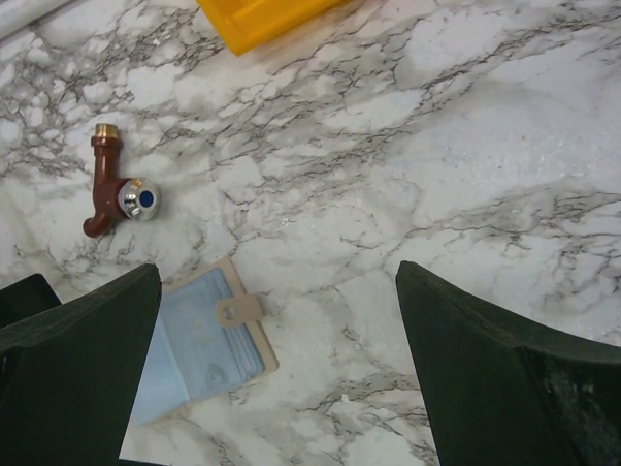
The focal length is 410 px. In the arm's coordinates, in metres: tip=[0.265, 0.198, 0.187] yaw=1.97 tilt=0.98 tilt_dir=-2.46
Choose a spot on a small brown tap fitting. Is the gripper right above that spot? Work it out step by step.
Small brown tap fitting: at (116, 182)
Where the gripper would land: (372, 256)
Gap right in the image ≈ -0.217 m
Gap up in the image ≈ 0.065 m
Image right, in the arm's axes = (cos(yaw), sin(yaw)) = (cos(1.97), sin(1.97)) = (-0.389, 0.921)
Image up, in the arm's axes = (-sin(yaw), cos(yaw)) = (-0.921, -0.389)
Move = gap right × image right + gap up × image up = -0.217 × (-0.389, 0.921) + 0.065 × (-0.921, -0.389) = (0.025, -0.225) m
Target = tip + move = (0.265, 0.198) + (0.025, -0.225) = (0.290, -0.027) m
Length of the move = √(0.025² + (-0.225)²) = 0.226 m
Lined up (within 0.02 m)? 0.226 ≥ 0.02, so no
